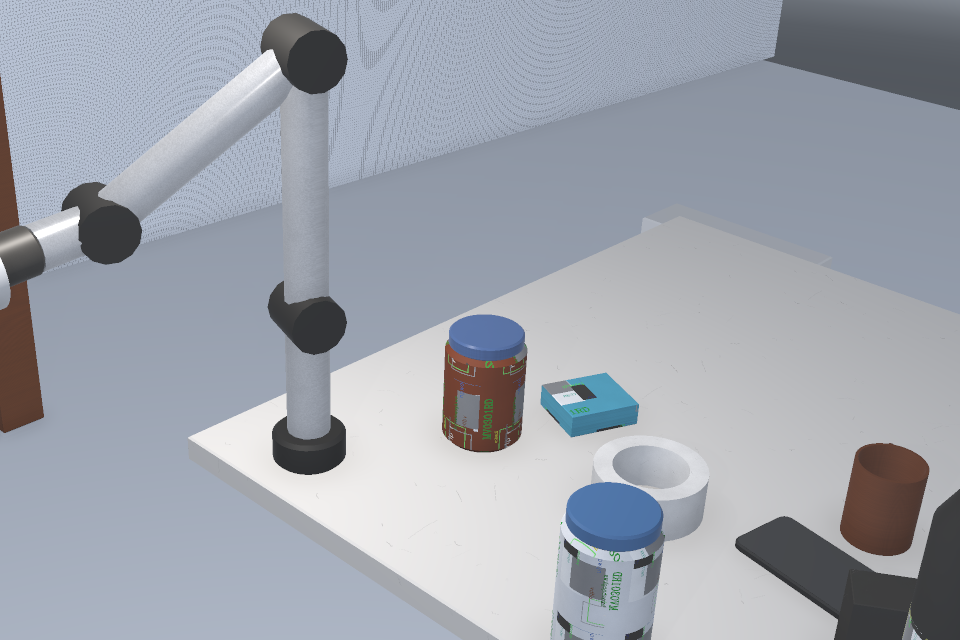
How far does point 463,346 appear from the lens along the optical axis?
130.3 cm

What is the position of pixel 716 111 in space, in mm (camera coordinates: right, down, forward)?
(979, -863, 5323)

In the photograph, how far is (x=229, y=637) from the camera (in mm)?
2366

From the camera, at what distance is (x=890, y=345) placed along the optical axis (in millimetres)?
1615

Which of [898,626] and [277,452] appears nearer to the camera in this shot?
[898,626]

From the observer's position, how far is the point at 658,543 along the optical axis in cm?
101.0

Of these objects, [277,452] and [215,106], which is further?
[277,452]

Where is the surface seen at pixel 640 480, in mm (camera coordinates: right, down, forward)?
(164, 164, 1311)

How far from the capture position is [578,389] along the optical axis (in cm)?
142.9

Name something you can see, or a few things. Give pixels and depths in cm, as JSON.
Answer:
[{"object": "box", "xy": [589, 404], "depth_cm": 140.1}]

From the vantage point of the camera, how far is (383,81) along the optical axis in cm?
436.7

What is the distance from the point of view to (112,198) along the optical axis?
1148 millimetres

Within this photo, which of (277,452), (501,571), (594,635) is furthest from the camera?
(277,452)

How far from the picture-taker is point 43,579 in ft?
8.161

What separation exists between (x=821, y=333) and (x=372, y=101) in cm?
294.2

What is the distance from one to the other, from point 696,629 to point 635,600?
0.442 feet

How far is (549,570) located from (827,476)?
0.346 meters

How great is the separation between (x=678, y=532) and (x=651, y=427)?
20.2 centimetres
